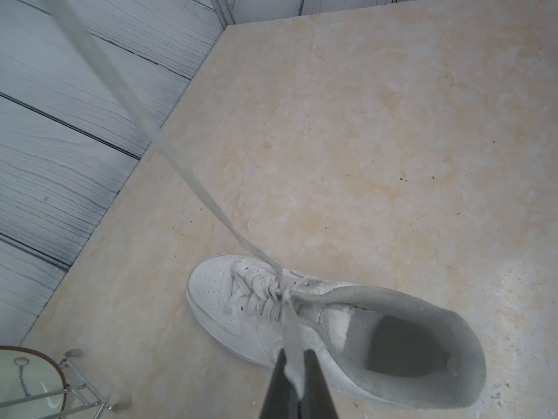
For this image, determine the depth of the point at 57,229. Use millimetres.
409 mm.

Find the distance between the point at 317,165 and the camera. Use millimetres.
344 mm.

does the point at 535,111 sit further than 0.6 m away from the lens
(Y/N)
N.

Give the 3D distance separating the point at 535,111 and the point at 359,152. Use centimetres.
21.4 cm.

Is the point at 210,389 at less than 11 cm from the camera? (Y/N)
N.

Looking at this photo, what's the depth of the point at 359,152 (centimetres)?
33.3 cm.

